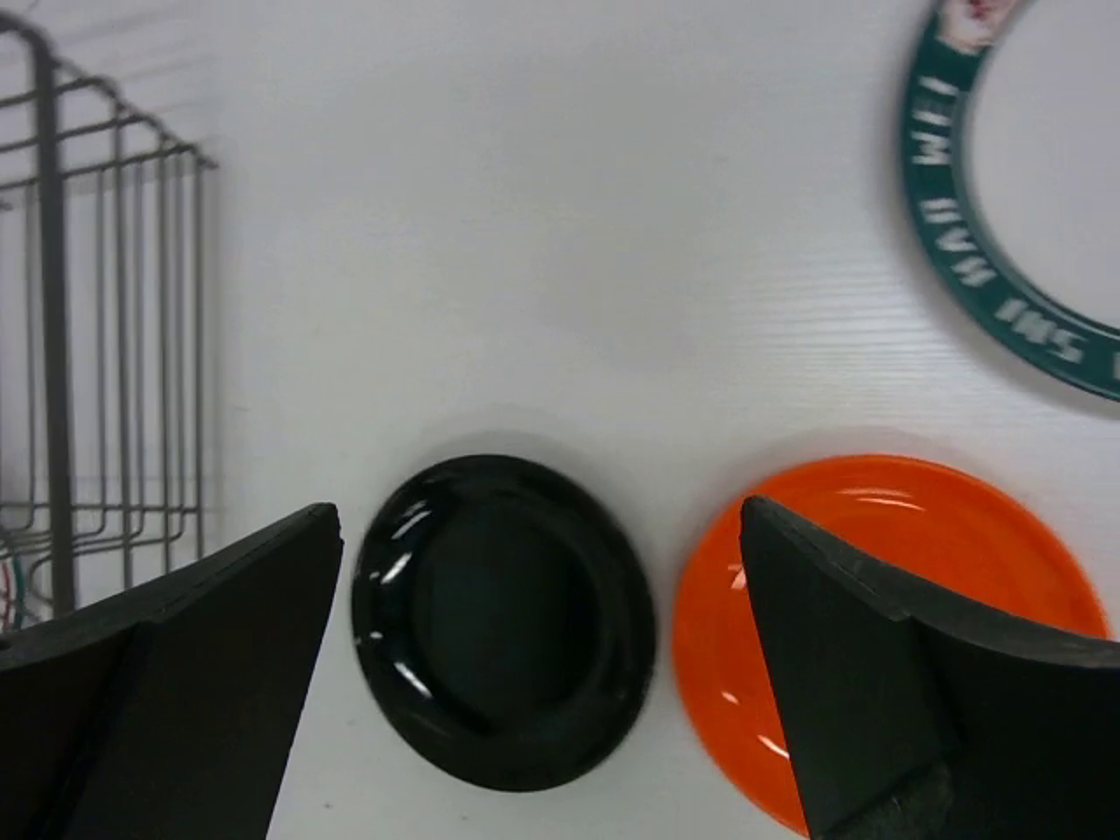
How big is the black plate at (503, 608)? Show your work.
Physical span ≈ 14.8 cm
Edge pixels: (433, 468), (573, 777)
Apparent span = √((573 - 433)² + (777 - 468)²) = 339 px
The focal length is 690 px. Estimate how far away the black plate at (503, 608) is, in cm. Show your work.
Depth = focal length · physical span / apparent span = 690 · 14.8 / 339 = 30.1 cm
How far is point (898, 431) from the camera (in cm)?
26.6
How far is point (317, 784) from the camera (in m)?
0.359
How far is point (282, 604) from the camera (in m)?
0.118
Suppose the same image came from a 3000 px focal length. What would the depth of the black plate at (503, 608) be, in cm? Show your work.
Depth = focal length · physical span / apparent span = 3000 · 14.8 / 339 = 131.0 cm
